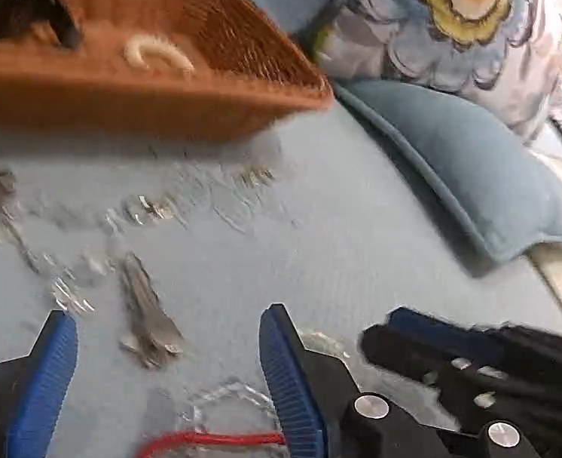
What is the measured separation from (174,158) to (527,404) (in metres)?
0.229

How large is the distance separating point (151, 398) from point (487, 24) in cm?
57.0

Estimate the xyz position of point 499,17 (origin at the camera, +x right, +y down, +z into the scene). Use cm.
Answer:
(30.3, -26.2, 51.7)

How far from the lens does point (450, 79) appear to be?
0.550 metres

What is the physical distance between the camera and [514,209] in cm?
46.4

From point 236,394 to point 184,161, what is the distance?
146mm

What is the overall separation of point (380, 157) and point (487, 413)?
0.370m

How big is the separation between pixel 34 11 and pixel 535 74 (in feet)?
2.363

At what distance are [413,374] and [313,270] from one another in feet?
0.335

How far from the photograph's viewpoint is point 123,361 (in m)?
0.172

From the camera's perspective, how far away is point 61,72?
17.5 cm

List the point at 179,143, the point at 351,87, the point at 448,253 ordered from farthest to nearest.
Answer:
the point at 351,87, the point at 448,253, the point at 179,143

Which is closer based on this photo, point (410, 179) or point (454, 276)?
point (454, 276)

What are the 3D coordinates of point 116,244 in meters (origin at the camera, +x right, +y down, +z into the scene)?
(-0.077, 0.007, 0.208)

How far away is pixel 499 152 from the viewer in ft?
1.614

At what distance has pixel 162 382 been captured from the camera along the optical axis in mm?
175

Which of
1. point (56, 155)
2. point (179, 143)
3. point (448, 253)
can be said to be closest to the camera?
point (56, 155)

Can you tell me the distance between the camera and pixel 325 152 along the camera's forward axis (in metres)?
0.396

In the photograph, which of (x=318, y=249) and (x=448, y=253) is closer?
(x=318, y=249)

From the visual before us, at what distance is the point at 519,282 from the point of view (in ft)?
1.632

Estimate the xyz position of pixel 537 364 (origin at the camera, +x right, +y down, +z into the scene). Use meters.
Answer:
(0.128, 0.064, 0.194)

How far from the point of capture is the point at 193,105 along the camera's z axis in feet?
0.814

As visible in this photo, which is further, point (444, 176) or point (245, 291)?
point (444, 176)
